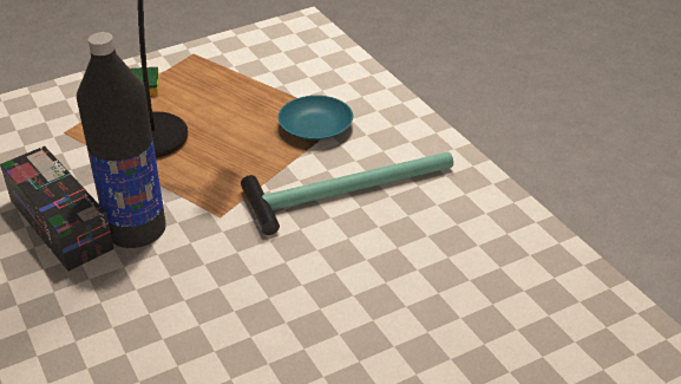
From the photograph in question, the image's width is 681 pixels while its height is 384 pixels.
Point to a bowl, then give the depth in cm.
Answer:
(315, 117), 150.6 cm

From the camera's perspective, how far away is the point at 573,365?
1.112 m

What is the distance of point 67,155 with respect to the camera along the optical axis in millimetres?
1431

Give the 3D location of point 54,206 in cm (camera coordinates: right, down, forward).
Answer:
(-39.2, 1.9, 122.5)

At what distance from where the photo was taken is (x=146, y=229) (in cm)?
125.4

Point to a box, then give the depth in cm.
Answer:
(58, 207), 122.3 cm

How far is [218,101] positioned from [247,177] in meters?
0.255

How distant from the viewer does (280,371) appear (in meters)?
1.098

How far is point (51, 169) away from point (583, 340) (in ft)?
2.502

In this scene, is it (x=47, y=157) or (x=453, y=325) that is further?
(x=47, y=157)

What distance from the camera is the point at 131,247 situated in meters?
1.264

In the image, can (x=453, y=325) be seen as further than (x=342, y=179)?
No

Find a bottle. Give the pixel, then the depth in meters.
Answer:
(120, 145), 1.154 meters

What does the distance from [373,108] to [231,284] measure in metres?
0.463

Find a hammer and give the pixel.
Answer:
(333, 187)

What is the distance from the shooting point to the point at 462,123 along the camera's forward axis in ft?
9.682

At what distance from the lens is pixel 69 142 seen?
1.458m

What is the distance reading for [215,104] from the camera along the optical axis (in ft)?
5.060

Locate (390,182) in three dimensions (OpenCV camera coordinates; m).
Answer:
(0.075, -0.014, 1.382)

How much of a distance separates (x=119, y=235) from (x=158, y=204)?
7.0cm

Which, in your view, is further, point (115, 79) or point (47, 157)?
point (47, 157)
